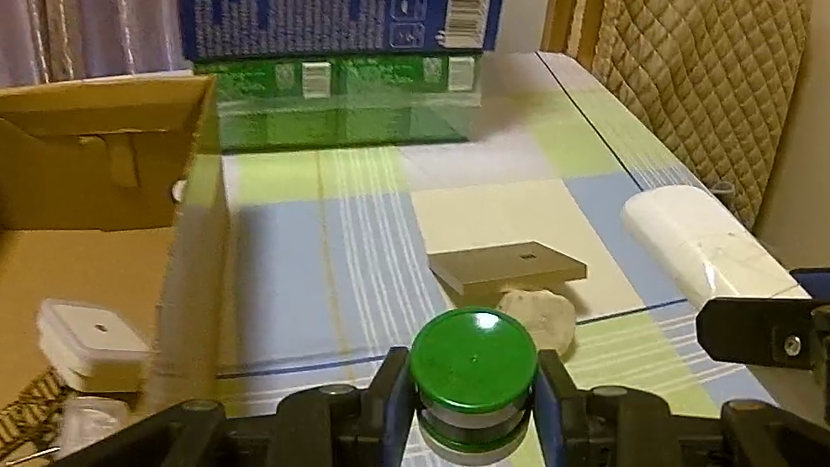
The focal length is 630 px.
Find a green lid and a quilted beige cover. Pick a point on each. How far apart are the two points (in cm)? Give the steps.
Green lid: pixel (474, 361), depth ≈ 13.8 cm
Quilted beige cover: pixel (703, 31), depth ≈ 81.6 cm
Gap across the image ≈ 42.6 cm
Depth gap = 81.6 - 13.8 = 67.8 cm
Total distance = sqrt(gap across the image^2 + depth gap^2) = sqrt(42.6^2 + 67.8^2) = 80.1 cm
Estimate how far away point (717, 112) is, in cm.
89.3
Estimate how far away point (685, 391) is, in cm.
39.1
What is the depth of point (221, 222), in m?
0.423
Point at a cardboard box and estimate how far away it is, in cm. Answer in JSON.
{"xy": [245, 4], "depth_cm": 46.7}
